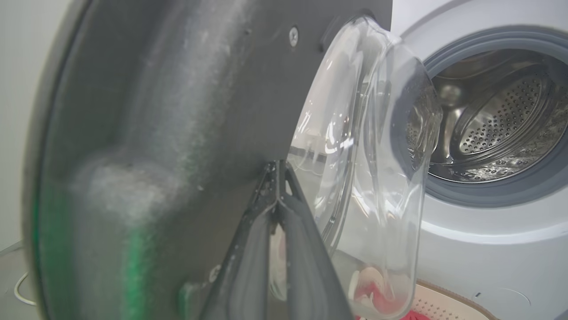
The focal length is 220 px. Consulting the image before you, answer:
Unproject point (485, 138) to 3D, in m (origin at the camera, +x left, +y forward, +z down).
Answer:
(-0.690, 0.713, -0.049)

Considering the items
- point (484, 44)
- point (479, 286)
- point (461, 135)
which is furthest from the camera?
point (461, 135)

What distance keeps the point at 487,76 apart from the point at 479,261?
1.778ft

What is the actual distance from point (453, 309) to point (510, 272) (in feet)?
0.505

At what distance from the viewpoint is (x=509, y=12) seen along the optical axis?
0.318 m

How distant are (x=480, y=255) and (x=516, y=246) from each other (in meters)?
0.070

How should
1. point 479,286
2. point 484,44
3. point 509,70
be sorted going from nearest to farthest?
point 484,44 < point 479,286 < point 509,70

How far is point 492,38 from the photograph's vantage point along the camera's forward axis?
344mm

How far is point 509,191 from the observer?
42.2cm

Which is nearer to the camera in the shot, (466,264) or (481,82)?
(466,264)

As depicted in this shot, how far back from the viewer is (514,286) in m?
0.463

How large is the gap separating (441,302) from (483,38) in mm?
543

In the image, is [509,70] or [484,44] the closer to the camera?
[484,44]

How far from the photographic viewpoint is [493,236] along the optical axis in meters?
0.458

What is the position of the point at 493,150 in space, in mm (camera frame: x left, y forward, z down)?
(-707, 701, -9)

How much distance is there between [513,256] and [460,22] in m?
0.491

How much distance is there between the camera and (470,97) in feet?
2.256

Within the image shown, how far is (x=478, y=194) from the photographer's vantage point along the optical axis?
0.448 m

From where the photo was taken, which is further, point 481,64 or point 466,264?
point 481,64

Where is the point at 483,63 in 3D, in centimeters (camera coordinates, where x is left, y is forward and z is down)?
(-60.2, 62.2, -26.8)

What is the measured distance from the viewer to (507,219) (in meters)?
0.436

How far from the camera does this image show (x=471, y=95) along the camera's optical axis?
0.684 metres

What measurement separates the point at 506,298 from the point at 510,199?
0.887 ft
